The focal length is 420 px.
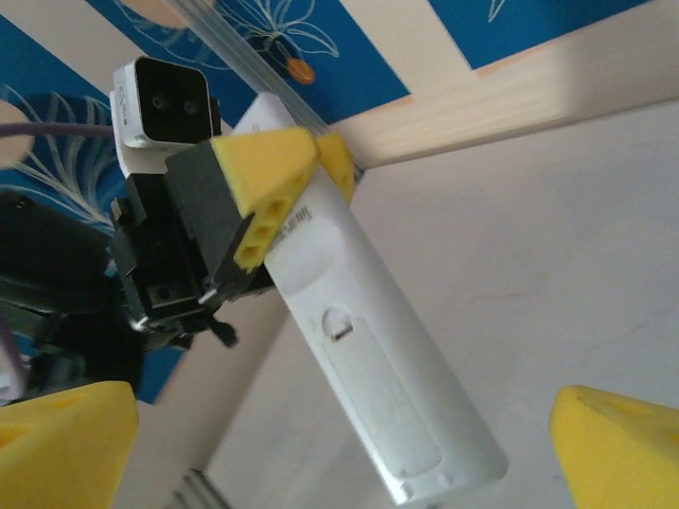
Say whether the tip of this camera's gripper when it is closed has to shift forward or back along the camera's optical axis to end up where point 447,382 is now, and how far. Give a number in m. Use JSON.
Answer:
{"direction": "forward", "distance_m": 0.055}

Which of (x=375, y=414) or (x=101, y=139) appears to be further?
(x=101, y=139)

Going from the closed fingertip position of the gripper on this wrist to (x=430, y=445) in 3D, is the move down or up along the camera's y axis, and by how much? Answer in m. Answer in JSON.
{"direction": "down", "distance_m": 0.034}

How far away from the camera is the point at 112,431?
0.281 ft

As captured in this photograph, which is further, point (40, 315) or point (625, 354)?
point (625, 354)

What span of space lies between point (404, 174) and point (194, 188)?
28.23 inches

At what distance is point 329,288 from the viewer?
0.548ft

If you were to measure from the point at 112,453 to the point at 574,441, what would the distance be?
0.096m

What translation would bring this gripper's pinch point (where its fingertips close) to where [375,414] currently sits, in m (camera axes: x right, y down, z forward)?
(0.013, 0.027, 0.063)

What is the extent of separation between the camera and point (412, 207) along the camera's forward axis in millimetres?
765

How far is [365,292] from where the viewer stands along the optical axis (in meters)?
0.159

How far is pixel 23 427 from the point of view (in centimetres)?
7.0

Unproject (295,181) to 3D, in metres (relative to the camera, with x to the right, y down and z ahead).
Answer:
(-0.016, -0.028, 0.160)

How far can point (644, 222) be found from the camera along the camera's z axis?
1.486ft

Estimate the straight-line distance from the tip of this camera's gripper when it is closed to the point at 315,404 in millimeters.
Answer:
590

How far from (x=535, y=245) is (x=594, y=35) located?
0.877 feet

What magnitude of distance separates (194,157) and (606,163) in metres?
0.546

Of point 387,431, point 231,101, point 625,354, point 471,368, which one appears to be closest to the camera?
point 387,431

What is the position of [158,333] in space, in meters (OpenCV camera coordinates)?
(-0.106, 0.047, 0.245)

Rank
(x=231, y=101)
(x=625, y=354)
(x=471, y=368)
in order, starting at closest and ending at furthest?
1. (x=625, y=354)
2. (x=471, y=368)
3. (x=231, y=101)

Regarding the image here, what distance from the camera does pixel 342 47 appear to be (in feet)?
2.326

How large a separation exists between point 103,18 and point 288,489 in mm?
797

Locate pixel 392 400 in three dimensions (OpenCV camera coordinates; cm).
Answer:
(2.0, 5.4, 15.3)

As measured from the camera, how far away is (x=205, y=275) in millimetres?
190

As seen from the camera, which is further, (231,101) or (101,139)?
(231,101)

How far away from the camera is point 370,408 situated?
0.519 feet

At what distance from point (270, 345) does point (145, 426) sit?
263 mm
